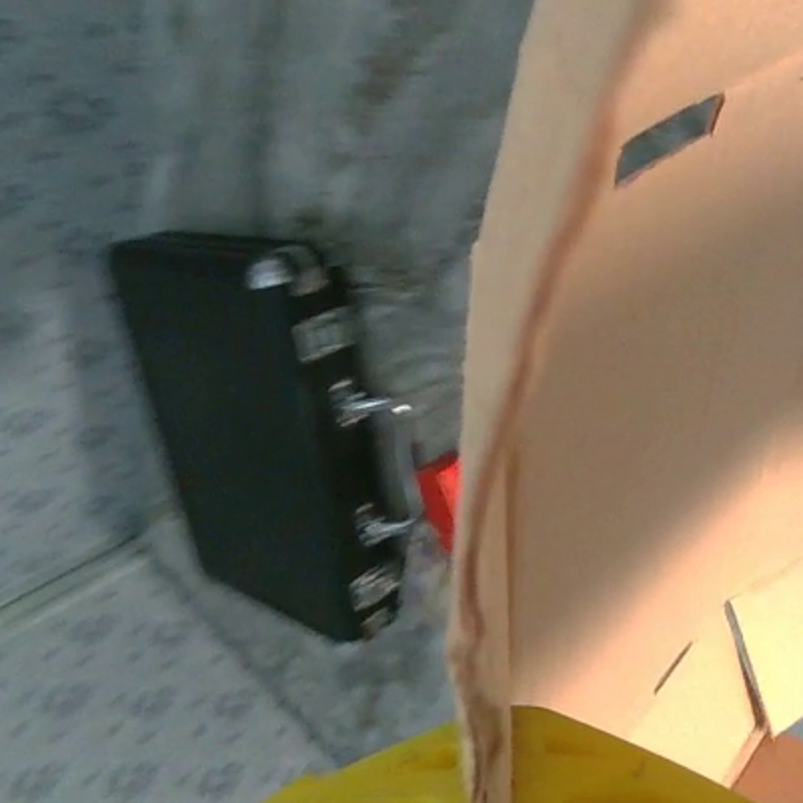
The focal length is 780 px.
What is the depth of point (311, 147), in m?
0.48
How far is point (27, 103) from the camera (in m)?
0.54
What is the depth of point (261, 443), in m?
0.54
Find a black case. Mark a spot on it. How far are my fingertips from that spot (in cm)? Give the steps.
Where the fingertips would meet: pixel (498, 755), depth: about 9.3 cm
Black case: pixel (275, 433), depth: about 52.0 cm
Ahead = object depth - fingertip depth = 52.0 - 9.3 = 42.7 cm
Right of the fingertips: about -14.3 cm
Down from the fingertips: about -5.3 cm
Straight-line distance = sqrt(ahead^2 + right^2 + down^2) = sqrt(42.7^2 + (-14.3)^2 + (-5.3)^2) = 45.3 cm
